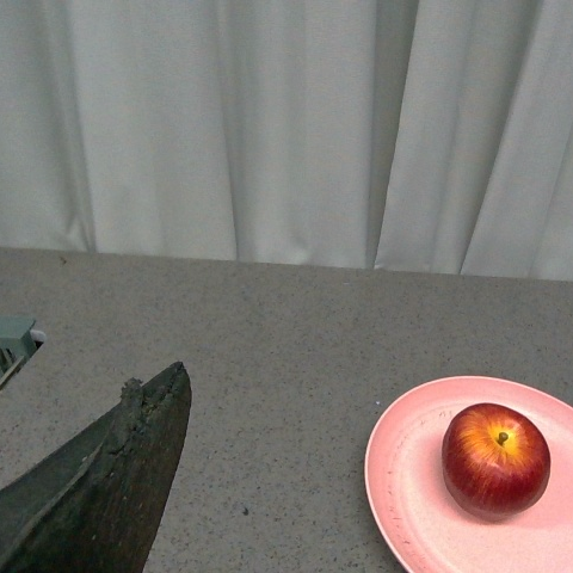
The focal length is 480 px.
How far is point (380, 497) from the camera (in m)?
0.367
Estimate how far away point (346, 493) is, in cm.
38.8
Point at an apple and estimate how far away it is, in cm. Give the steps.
Pixel: (496, 460)
Edge pixels: (496, 405), (496, 521)
Span in the image = 521 - 405 = 116 px
Real span ≈ 8.3 cm
Distance = focal length * real span / span in the image = 480 * 8.3 / 116 = 34.3 cm
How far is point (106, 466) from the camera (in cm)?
6.9
